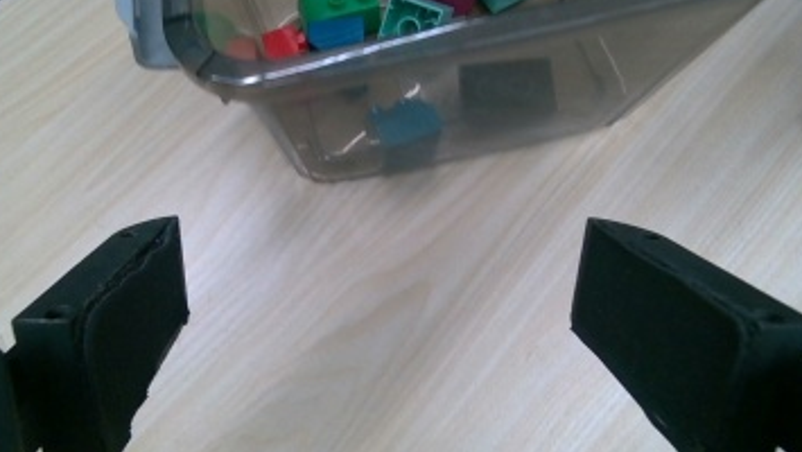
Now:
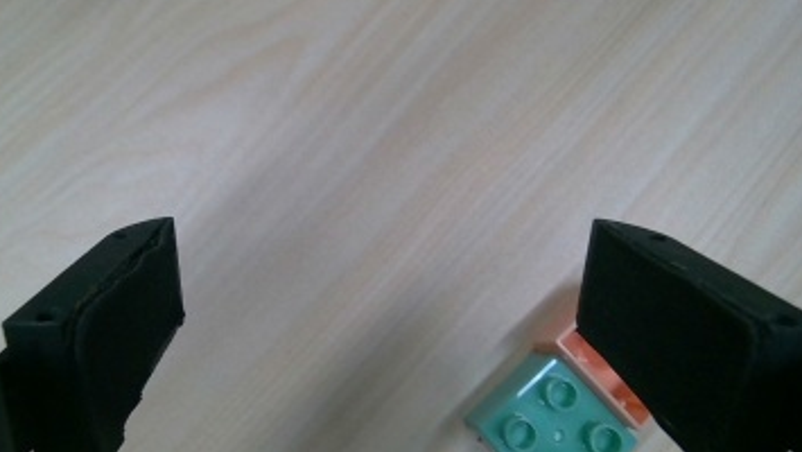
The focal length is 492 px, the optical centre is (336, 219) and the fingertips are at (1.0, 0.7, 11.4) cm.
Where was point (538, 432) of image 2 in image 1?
out of view
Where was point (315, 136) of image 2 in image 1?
[443, 366]
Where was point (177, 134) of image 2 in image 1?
[338, 361]
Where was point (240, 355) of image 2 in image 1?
out of view
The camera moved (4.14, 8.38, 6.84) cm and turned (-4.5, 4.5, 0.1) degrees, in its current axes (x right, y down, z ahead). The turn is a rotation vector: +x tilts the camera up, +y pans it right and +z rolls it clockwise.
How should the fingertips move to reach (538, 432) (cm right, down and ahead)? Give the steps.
In image 1: out of view, so can't triangulate
Estimated depth ≈ 13.3 cm
Right of the camera = (x − centre x) × depth / focal length = (538 − 336) × 13.3 / 492 = 5.5 cm
Down from the camera = (y − centre y) × depth / focal length = (432 − 219) × 13.3 / 492 = 5.8 cm
From the fingertips = (right, down, depth) − fingertips = (5.5, 5.8, 13.3) − (1.0, 0.7, 11.4) = (4.5, 5.1, 1.9) cm
Between the fingers? no
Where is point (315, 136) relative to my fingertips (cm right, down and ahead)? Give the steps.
In image 1: (443, 366)
Lens distortion: small
With the camera's turn undone = (443, 366) rotated by (4.5, -4.5, -0.1) degrees = (402, 323)
Disparity in y = 323 − 136 = 187 px
Pixels from centre = 323 − 219 = 104 px
Depth = (focal length × move down − pixels from centre × move ahead) / disparity = (492 × 8.38 − 104 × 6.84) / 187 = (4122.96 − 711.36) / 187 = 3411.6 / 187 = 18.2 cm
Right of the camera = (x − centre x) × depth / focal length = (315 − 336) × 18.2 / 492 = -0.8 cm
Down from the camera = (y − centre y) × depth / focal length = (136 − 219) × 18.2 / 492 = -3.1 cm
From the fingertips = (right, down, depth) − fingertips = (-0.8, -3.1, 18.2) − (1.0, 0.7, 11.4) = (-1.8, -3.8, 6.8) cm
Between the fingers? no
